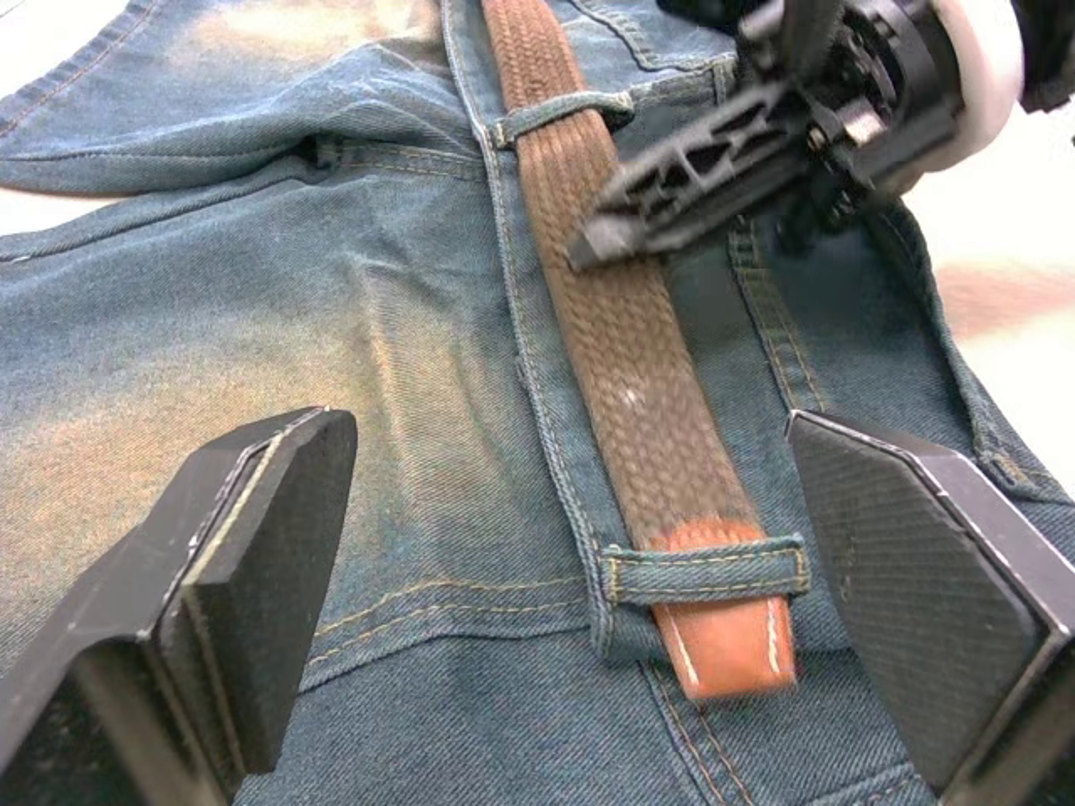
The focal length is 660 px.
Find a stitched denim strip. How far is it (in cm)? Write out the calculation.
Pixel: (744, 570)
Opposite edges: (604, 578), (806, 563)
Apparent size = sqrt((806 - 604)**2 + (578 - 563)**2) = 203 px
Actual size ~ 4.4 cm
Depth = focal length * actual size / apparent size = 660 * 4.4 / 203 = 14.3 cm
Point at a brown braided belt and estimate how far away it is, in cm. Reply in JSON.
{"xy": [684, 502], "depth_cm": 15.6}
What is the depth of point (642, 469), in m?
0.161
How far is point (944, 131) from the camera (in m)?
0.151
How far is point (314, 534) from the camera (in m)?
0.081
